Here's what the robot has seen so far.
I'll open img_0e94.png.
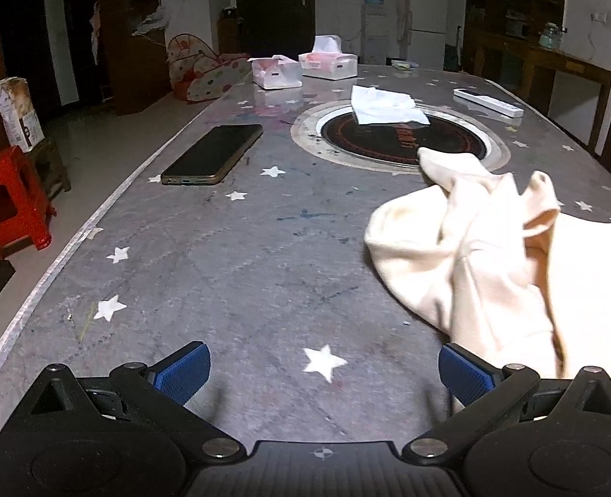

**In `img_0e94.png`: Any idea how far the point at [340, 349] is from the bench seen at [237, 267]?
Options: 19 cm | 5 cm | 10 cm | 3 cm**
10 cm

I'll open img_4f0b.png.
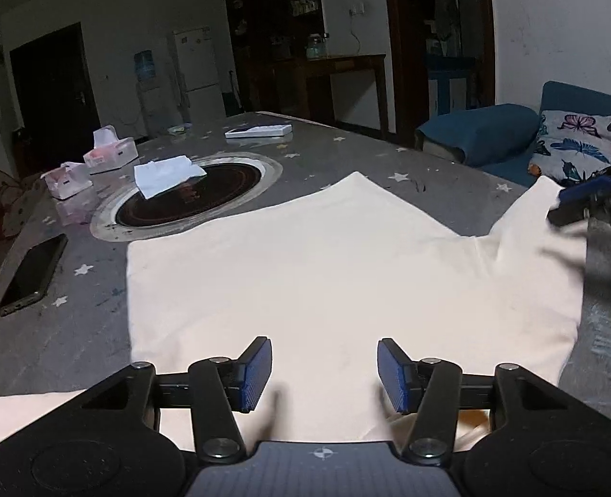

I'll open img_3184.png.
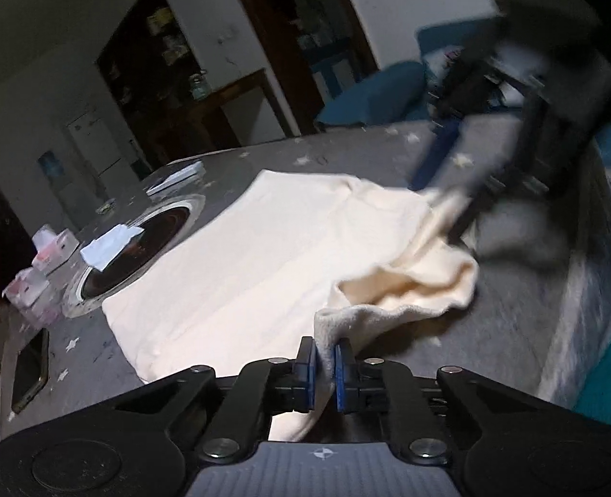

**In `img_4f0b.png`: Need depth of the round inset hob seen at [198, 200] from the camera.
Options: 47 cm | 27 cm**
47 cm

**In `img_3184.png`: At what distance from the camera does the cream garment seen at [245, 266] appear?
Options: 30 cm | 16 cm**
30 cm

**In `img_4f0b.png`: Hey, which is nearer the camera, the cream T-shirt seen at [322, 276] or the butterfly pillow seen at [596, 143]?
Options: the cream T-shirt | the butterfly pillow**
the cream T-shirt

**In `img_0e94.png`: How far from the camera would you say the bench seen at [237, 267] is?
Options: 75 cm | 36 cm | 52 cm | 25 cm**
25 cm

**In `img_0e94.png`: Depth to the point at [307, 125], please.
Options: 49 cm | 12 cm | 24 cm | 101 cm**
49 cm

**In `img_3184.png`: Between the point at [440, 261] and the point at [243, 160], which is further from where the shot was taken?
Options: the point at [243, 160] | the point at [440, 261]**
the point at [243, 160]

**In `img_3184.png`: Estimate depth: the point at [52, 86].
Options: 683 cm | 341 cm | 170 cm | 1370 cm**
341 cm

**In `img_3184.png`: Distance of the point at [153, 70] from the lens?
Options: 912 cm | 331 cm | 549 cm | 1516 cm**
331 cm

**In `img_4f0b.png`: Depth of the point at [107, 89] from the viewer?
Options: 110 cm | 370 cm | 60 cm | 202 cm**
370 cm

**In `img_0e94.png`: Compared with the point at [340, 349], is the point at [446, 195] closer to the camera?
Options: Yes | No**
No

